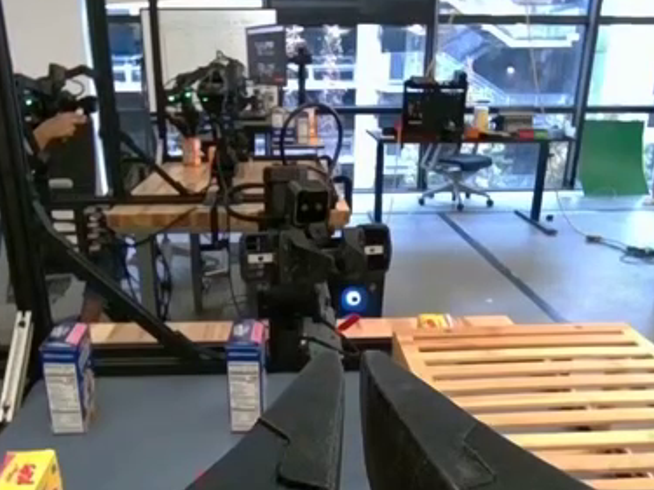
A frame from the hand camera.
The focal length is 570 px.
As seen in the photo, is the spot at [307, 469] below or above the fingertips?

Below.

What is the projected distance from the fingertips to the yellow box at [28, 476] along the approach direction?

About 256 millimetres.

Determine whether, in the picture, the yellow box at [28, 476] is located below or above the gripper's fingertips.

Below.

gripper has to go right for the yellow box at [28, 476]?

No

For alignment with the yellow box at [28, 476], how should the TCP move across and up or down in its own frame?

Left: 225 millimetres / down: 239 millimetres.

